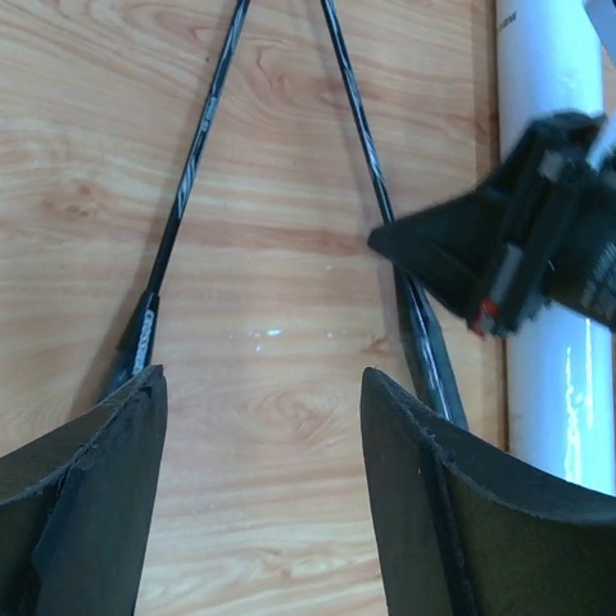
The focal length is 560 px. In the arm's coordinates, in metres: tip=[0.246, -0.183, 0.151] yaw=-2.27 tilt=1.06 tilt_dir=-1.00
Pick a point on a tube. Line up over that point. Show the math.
Tube: pixel (551, 82)
Going straight down, the gripper lands at: (126, 371)
Gap right in the picture ≈ 0.262 m
Gap up in the picture ≈ 0.196 m
Picture right, in the arm's axes = (cos(yaw), sin(yaw)) = (cos(-2.27), sin(-2.27)) = (-0.644, -0.765)
Picture up, in the arm's axes = (-sin(yaw), cos(yaw)) = (0.765, -0.644)
Move = gap right * picture right + gap up * picture up = 0.262 * (-0.644, -0.765) + 0.196 * (0.765, -0.644) = (-0.019, -0.327) m
New position = tip + move = (0.246, -0.183) + (-0.019, -0.327) = (0.227, -0.510) m
Distance to move = sqrt((-0.019)^2 + (-0.327)^2) = 0.328 m
Already lined up (within 0.02 m)? 0.328 >= 0.02, so no
